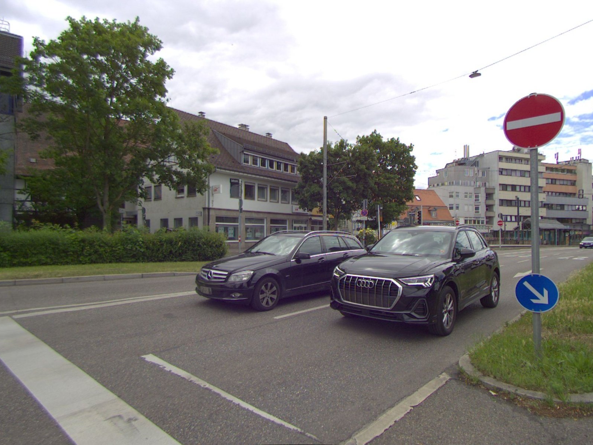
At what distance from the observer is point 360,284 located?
5451 mm

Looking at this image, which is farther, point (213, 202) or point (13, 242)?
point (213, 202)

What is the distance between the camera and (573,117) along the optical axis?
384cm

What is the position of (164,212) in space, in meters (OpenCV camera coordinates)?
(-11.83, -0.85, 32.70)

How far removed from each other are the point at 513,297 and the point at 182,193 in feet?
97.3

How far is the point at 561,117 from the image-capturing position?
4.12 m

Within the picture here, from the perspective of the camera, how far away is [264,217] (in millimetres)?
34813

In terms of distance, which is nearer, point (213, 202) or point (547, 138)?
point (547, 138)

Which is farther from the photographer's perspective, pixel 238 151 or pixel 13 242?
pixel 238 151

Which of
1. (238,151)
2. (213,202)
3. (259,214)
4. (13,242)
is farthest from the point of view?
(259,214)

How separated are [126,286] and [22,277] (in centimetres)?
285

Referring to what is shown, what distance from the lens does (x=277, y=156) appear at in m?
36.2

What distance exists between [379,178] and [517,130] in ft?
102

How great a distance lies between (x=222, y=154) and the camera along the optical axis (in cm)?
3107

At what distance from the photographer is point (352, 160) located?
3305cm

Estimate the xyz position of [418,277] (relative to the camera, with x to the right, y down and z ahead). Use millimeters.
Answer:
(1727, 744, 5154)

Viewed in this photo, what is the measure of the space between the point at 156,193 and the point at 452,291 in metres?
32.2

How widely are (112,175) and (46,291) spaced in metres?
16.1

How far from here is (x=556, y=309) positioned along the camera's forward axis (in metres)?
6.20

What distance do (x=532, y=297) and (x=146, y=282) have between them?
8335mm

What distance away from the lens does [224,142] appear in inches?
1318

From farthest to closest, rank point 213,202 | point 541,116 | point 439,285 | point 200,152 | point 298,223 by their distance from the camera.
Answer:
point 298,223, point 213,202, point 200,152, point 439,285, point 541,116

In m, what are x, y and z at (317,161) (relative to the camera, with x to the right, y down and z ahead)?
(1.85, -5.02, 31.45)
